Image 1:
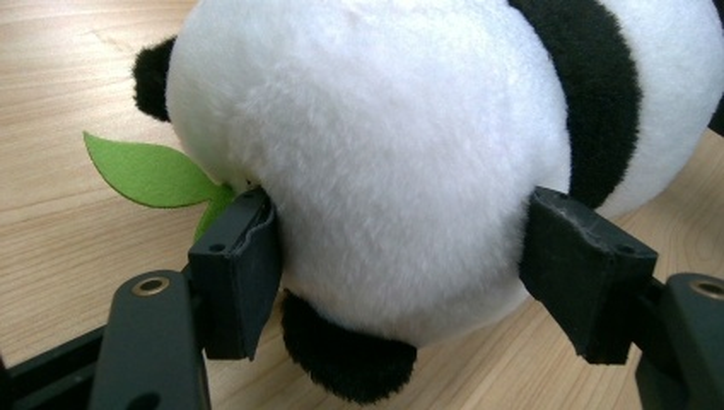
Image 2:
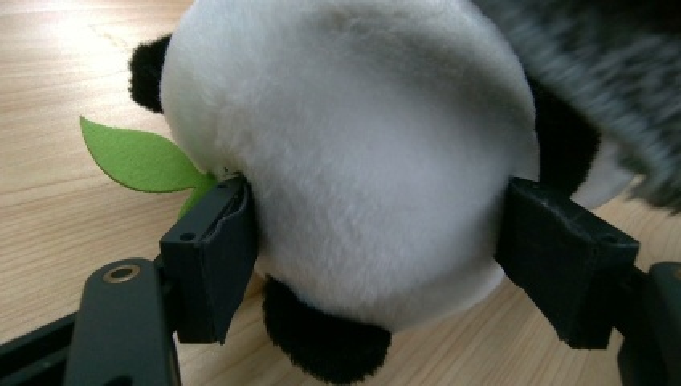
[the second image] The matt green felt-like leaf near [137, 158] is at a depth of 0.16 m.
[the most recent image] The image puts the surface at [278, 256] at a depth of 0.09 m.
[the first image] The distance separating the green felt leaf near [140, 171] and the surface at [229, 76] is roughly 0.10 m.
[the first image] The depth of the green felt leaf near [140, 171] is 0.17 m.
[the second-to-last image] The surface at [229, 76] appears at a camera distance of 0.10 m.
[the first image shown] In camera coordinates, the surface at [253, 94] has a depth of 0.10 m.
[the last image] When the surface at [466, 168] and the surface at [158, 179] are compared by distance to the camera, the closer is the surface at [466, 168].
